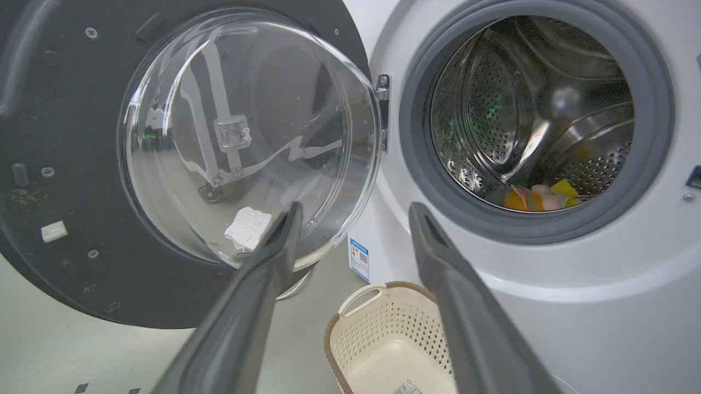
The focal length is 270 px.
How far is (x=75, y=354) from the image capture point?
1.950ft

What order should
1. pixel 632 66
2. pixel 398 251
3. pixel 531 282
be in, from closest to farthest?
pixel 632 66, pixel 531 282, pixel 398 251

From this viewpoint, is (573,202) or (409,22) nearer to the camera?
(409,22)

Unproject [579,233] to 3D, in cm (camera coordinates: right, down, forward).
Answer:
(29.5, 4.9, 33.2)

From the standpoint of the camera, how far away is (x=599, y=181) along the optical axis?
1.919 feet

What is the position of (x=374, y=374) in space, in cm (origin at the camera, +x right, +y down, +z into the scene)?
(5.3, 37.2, 54.6)

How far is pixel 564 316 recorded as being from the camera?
1.179 ft

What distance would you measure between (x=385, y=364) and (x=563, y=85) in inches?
28.80

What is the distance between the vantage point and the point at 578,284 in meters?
0.348

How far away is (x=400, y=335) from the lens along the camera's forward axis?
605mm

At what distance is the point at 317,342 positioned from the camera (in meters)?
0.615

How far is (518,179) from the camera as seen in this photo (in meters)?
0.721

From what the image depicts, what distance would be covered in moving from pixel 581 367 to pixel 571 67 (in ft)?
1.895

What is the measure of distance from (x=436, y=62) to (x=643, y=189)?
0.302 meters

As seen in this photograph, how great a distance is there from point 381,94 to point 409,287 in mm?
386

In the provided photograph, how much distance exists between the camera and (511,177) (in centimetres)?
73.5

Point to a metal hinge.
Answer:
(383, 110)

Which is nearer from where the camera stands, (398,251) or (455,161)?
(398,251)
